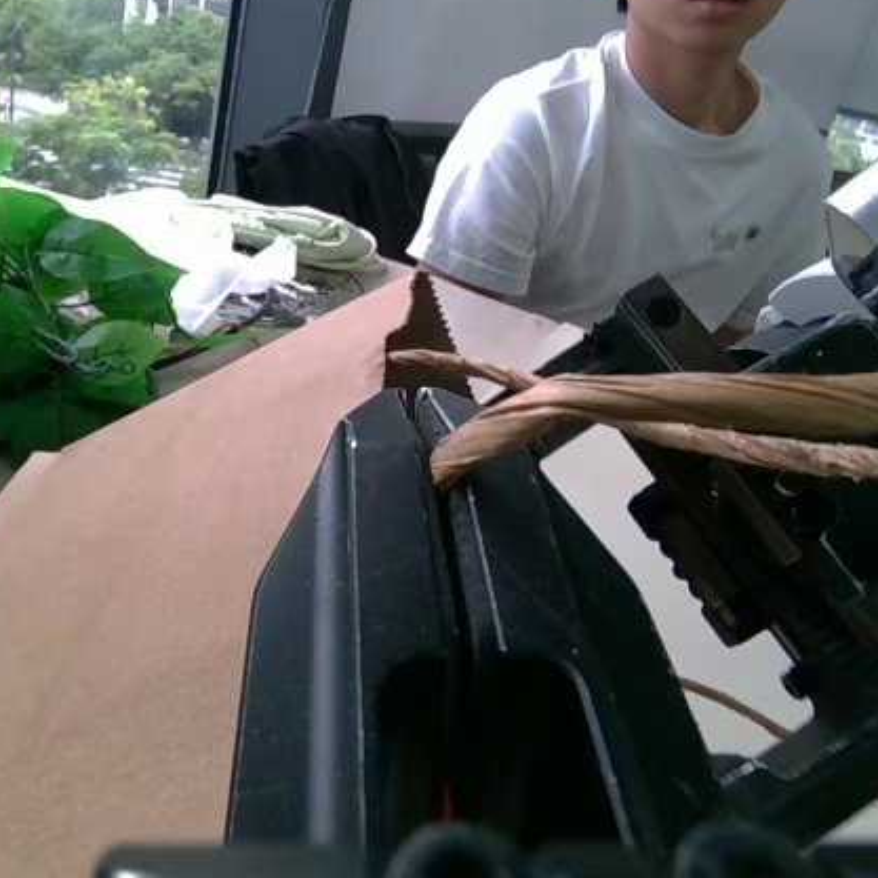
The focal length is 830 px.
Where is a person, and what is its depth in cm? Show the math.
Position in the image: (624, 163)
Opposite edges: (472, 109), (813, 124)
Size in the image = sqrt((813 - 472)**2 + (124 - 109)**2) = 341 px
True size ~ 36.7 cm
Depth = focal length * true size / size in the image = 830 * 36.7 / 341 = 89.3 cm
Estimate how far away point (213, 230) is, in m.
0.675
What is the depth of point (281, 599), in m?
0.065
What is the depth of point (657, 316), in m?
0.131
